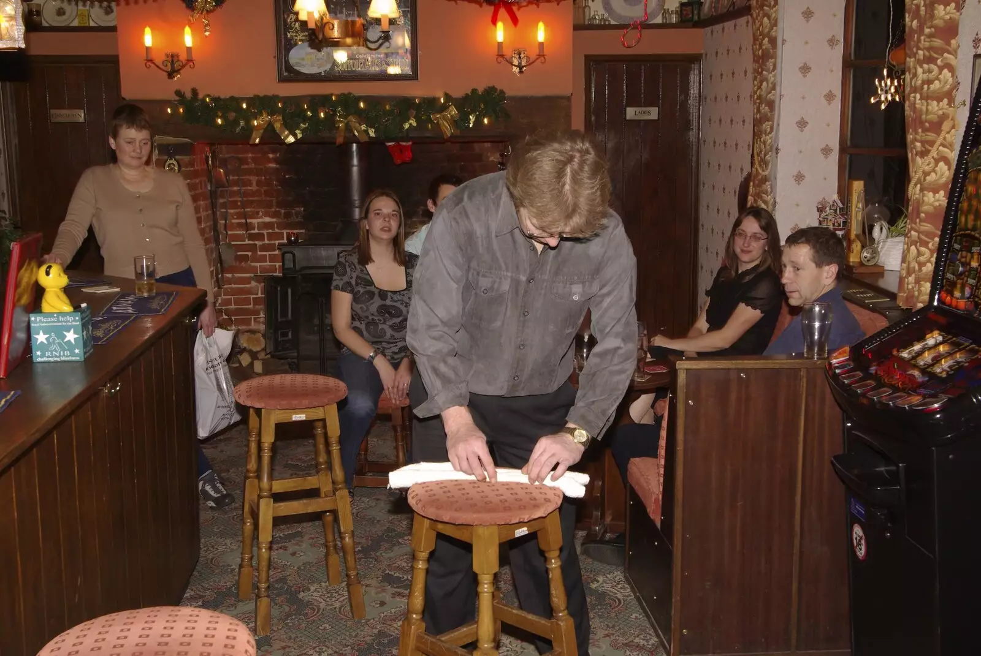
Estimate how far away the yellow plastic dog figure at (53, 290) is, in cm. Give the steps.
Edges: (50, 263), (57, 312)
Actual span ≈ 12.1 cm
Span in pixels = √((57 − 50)² + (312 − 263)²) = 49 px
Focal length ≈ 960 px
Distance from the camera = focal length × actual span / span in pixels = 960 × 12.1 / 49 = 237.1 cm
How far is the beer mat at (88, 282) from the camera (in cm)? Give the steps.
Edges: (68, 281), (109, 284)
Actual span ≈ 15.0 cm
Span in pixels = √((109 − 68)² + (284 − 281)²) = 41 px
Distance from the camera = focal length × actual span / span in pixels = 960 × 15.0 / 41 = 351.2 cm
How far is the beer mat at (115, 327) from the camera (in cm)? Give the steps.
Edges: (91, 323), (136, 319)
Actual span ≈ 12.5 cm
Span in pixels = √((136 − 91)² + (323 − 319)²) = 45 px
Distance from the camera = focal length × actual span / span in pixels = 960 × 12.5 / 45 = 266.7 cm
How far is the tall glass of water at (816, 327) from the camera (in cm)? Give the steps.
Edges: (815, 301), (817, 359)
Actual span ≈ 15.7 cm
Span in pixels = √((817 − 815)² + (359 − 301)²) = 58 px
Distance from the camera = focal length × actual span / span in pixels = 960 × 15.7 / 58 = 259.9 cm
